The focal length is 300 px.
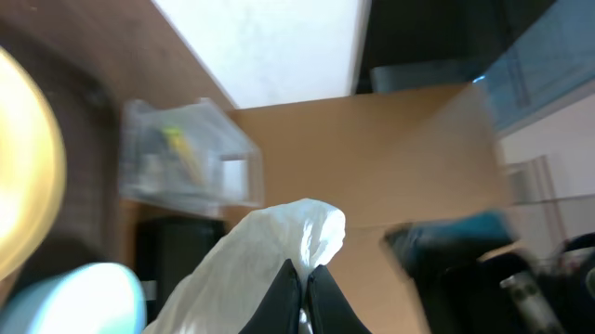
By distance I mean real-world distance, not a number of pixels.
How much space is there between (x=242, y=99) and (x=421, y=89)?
548mm

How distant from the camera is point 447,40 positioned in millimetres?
724

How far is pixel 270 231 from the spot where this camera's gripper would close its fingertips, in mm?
20

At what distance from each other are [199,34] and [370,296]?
757 mm

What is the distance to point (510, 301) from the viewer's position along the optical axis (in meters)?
0.164

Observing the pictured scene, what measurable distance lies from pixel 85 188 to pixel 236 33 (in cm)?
43.0

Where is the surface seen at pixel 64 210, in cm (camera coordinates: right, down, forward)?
(-22.5, 4.1, 28.5)

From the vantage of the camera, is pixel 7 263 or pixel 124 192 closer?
pixel 7 263

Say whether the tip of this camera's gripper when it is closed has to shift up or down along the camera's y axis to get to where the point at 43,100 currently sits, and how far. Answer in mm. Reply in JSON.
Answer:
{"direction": "up", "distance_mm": 91}

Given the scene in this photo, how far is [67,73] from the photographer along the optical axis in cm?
30.6

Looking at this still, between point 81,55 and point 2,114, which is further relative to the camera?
point 81,55

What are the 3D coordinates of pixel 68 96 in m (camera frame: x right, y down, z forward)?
(-0.236, -0.072, 0.304)

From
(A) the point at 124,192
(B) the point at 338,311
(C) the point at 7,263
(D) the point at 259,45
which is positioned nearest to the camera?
(B) the point at 338,311

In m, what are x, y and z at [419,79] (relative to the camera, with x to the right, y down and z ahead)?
(0.353, -0.260, 0.887)

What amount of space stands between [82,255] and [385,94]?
33.70 inches

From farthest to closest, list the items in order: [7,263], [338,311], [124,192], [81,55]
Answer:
[124,192] → [81,55] → [7,263] → [338,311]

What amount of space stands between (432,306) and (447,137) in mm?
813

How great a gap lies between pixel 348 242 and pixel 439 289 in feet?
2.261

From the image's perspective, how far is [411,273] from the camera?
18.3cm

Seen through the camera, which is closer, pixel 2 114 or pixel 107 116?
pixel 2 114

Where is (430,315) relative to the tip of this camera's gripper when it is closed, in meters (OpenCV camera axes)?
(0.077, 0.053, 0.078)

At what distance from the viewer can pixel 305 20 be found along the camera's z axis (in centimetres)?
59.9

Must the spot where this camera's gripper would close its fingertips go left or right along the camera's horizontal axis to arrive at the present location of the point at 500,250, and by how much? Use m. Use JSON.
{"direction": "right", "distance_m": 0.114}

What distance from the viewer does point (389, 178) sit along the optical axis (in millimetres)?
877

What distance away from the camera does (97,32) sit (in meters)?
0.359

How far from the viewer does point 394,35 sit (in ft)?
2.241

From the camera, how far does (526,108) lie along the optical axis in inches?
55.30
